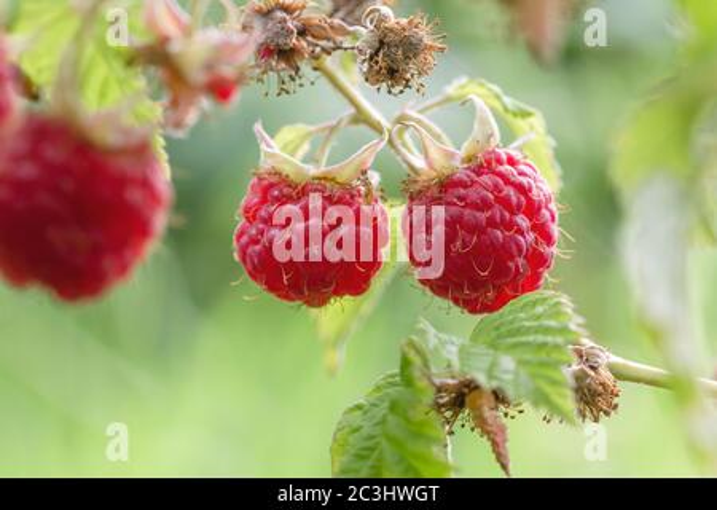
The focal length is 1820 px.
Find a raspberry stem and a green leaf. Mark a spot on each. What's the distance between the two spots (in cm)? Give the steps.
Raspberry stem: pixel (365, 110), depth ≈ 23.9 cm
Green leaf: pixel (394, 427), depth ≈ 22.7 cm
Difference across the image ≈ 4.1 cm
Depth difference = 23.9 - 22.7 = 1.2 cm
Total distance = sqrt(difference across the image^2 + depth difference^2) = sqrt(4.1^2 + 1.2^2) = 4.3 cm
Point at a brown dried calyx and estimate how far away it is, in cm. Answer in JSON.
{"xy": [475, 413], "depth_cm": 22.4}
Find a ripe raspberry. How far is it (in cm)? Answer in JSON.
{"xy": [481, 219], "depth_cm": 23.5}
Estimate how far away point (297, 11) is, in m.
0.24
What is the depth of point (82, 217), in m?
0.17
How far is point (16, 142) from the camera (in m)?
0.17
